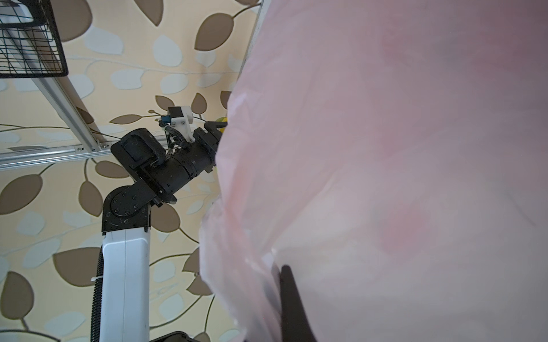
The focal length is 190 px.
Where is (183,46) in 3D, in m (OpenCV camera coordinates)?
(-0.217, -0.280, 0.461)

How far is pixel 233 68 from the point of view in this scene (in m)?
0.58

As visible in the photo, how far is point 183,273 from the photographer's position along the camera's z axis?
25.56 inches

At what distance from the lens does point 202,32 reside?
0.45 meters

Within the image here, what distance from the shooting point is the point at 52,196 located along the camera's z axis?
586 mm

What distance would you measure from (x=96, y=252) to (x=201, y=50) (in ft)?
2.03

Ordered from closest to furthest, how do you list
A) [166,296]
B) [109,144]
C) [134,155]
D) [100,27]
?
[134,155]
[100,27]
[166,296]
[109,144]

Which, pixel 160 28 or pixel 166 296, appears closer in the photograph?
pixel 160 28

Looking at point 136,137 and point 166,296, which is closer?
point 136,137

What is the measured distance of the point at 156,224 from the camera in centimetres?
66.7

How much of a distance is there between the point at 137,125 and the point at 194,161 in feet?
1.33

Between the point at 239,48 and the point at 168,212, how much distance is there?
55.5 centimetres

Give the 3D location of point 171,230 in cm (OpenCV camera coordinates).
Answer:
(-35.1, 18.9, 67.7)

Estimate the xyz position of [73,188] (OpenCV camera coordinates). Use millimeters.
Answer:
(-614, 49, 611)

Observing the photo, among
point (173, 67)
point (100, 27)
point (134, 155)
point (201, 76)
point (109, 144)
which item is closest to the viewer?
point (134, 155)

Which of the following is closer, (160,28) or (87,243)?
(160,28)

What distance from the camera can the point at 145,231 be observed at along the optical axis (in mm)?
320

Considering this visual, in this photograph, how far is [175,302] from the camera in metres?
0.61

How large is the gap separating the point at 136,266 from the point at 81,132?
18.78 inches

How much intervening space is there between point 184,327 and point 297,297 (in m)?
0.72

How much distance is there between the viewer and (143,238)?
31.6cm

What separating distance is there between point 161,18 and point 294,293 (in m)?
0.52

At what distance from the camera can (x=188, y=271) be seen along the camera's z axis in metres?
0.66
